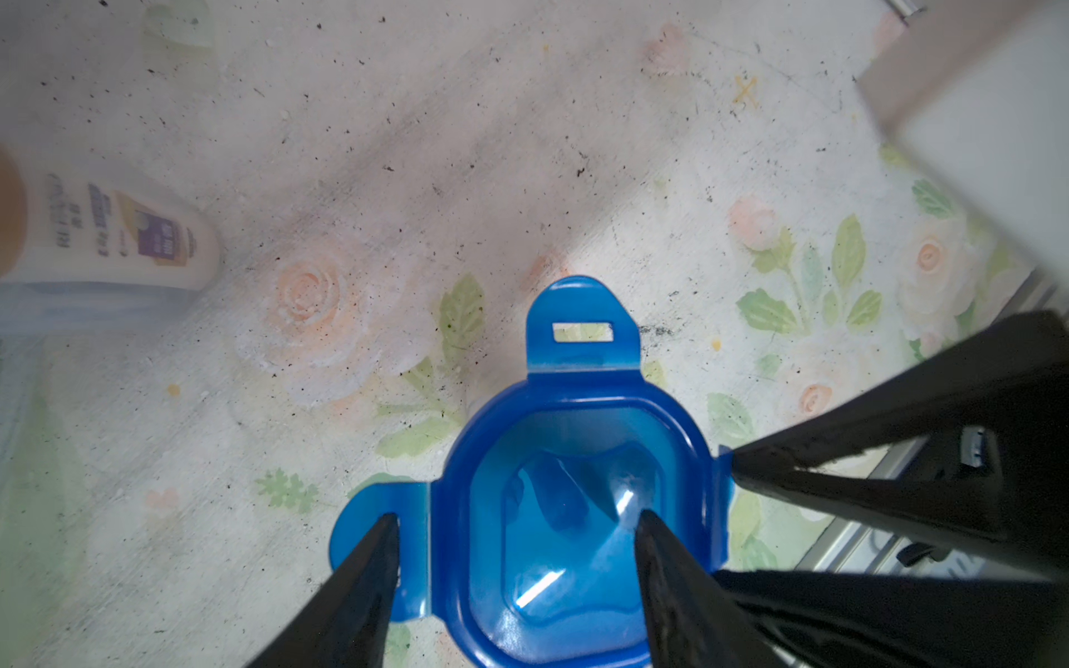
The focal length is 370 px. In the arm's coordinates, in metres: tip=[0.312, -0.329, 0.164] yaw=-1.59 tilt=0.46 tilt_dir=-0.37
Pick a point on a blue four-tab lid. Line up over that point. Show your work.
Blue four-tab lid: at (578, 508)
Spot straight below the gripper: (520, 525)
Offset right in the image: about 0.016 m
Offset up in the image: about 0.003 m
Image right, in the arm's axes = (cos(yaw), sin(yaw)) = (cos(-1.59), sin(-1.59)) = (-0.019, -1.000)
Image up, in the arm's axes = (-sin(yaw), cos(yaw)) = (1.000, -0.019)
Move = offset right * image right + offset up * image up = 0.016 * (-0.019, -1.000) + 0.003 * (1.000, -0.019) = (0.003, -0.016) m
Goal = tip + move = (0.312, -0.329) + (0.003, -0.016) = (0.315, -0.345) m
Length of the move = sqrt(0.003^2 + (-0.016)^2) = 0.016 m
Lined up before moving (within 0.02 m)? 0.016 < 0.02, so yes
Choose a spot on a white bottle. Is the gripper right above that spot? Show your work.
White bottle: at (109, 230)
Spot straight below the gripper: (520, 525)
Offset right in the image: about -0.149 m
Offset up in the image: about 0.083 m
Image right, in the arm's axes = (cos(yaw), sin(yaw)) = (cos(-1.59), sin(-1.59)) = (-0.019, -1.000)
Image up, in the arm's axes = (-sin(yaw), cos(yaw)) = (1.000, -0.019)
Move = offset right * image right + offset up * image up = -0.149 * (-0.019, -1.000) + 0.083 * (1.000, -0.019) = (0.086, 0.147) m
Goal = tip + move = (0.312, -0.329) + (0.086, 0.147) = (0.398, -0.182) m
Length of the move = sqrt(0.086^2 + 0.147^2) = 0.170 m
Lined up (within 0.02 m)? 0.170 >= 0.02, so no
